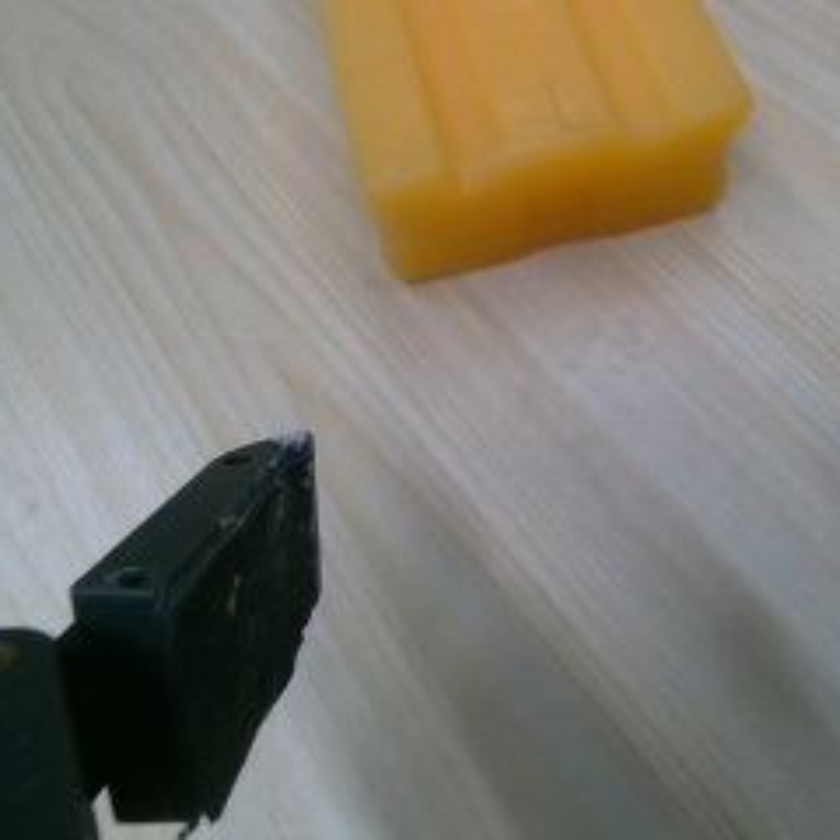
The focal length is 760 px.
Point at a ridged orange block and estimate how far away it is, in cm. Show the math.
Location: (547, 113)
Endpoints: (352, 144), (732, 64)
Size in pixels = √((732 − 352)² + (144 − 64)²) = 388 px
True size ≈ 7.1 cm
Distance from the camera = focal length × true size ÷ size in pixels = 760 × 7.1 ÷ 388 = 13.9 cm
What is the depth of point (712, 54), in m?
0.141
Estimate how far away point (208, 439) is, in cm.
14.3
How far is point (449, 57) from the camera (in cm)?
14.0
